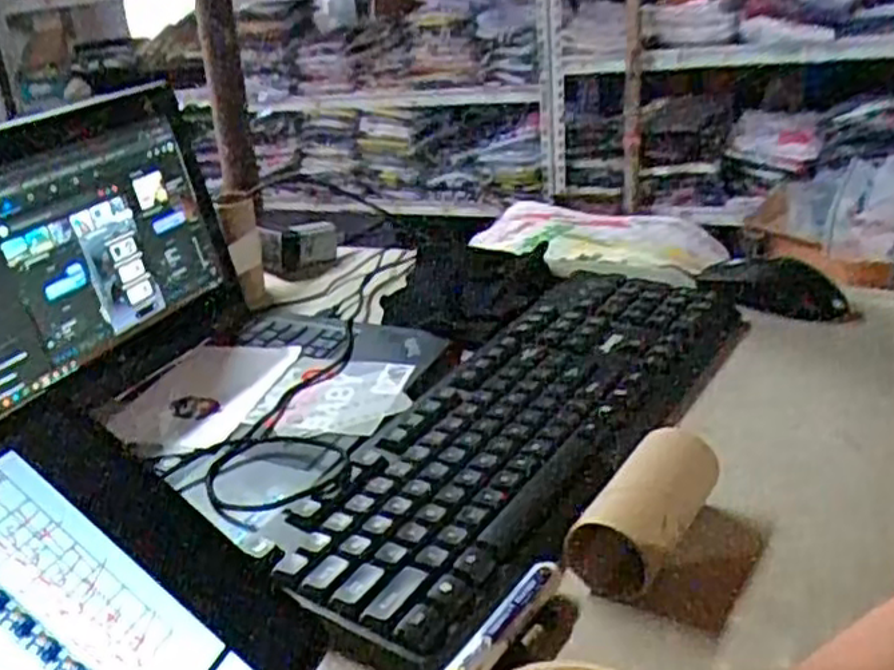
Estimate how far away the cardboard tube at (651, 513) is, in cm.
44.1
